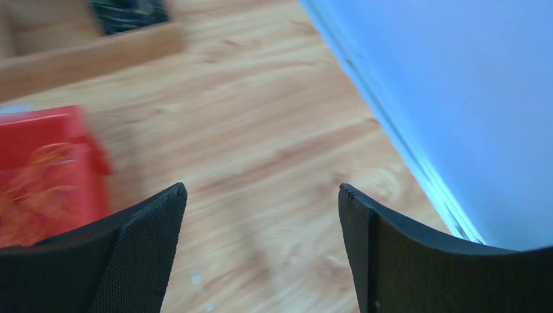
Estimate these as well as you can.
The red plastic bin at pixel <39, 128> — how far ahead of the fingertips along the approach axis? I'd say 86 mm.
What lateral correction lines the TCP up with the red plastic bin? 193 mm to the left, more or less.
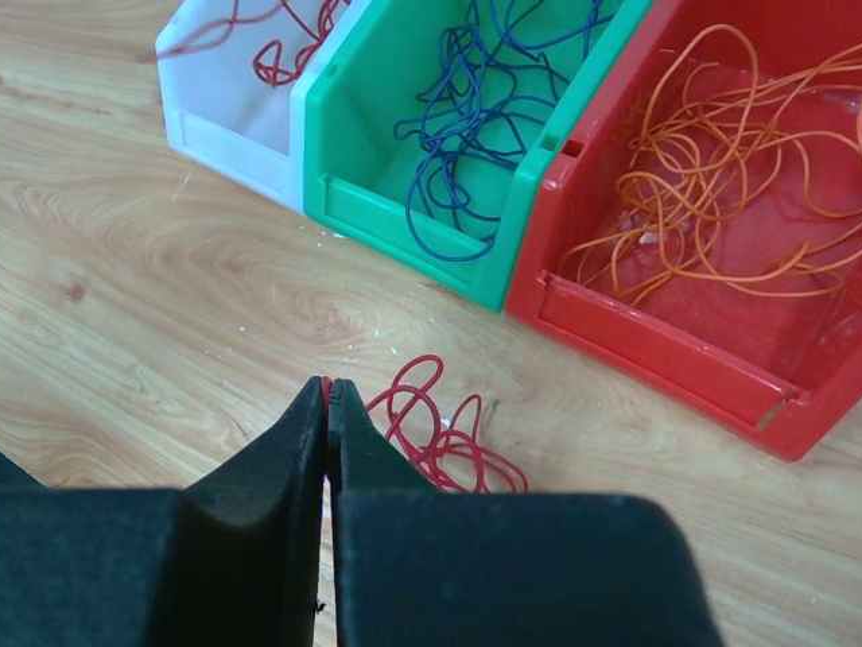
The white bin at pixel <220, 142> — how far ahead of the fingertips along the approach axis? I'd say 217 mm.
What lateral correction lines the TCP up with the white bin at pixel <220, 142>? 74 mm to the left, more or less.
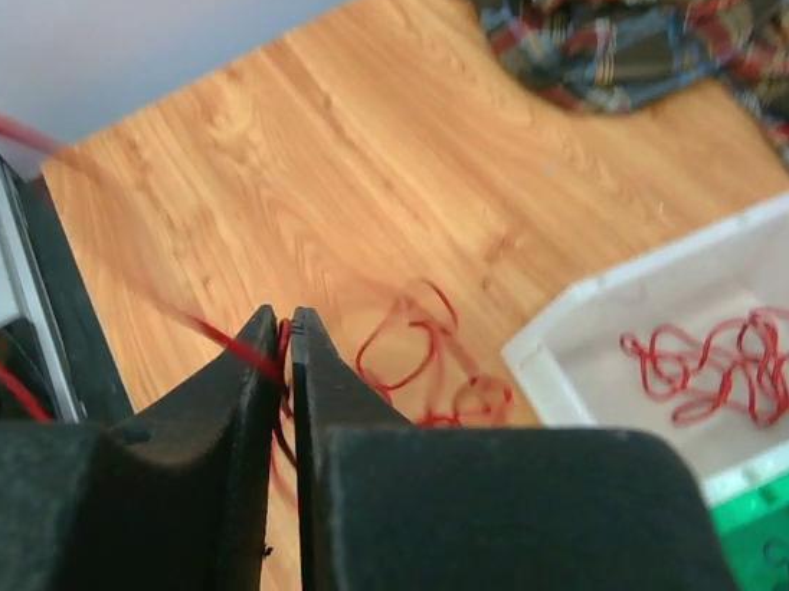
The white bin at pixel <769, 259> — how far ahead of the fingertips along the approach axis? I'd say 148 mm.
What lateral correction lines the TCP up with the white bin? 278 mm to the right, more or less.
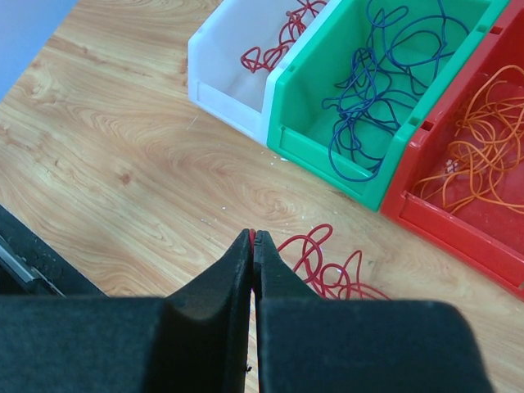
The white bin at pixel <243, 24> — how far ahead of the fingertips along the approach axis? I'd say 305 mm.
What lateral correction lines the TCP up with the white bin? 24 mm to the left, more or less.
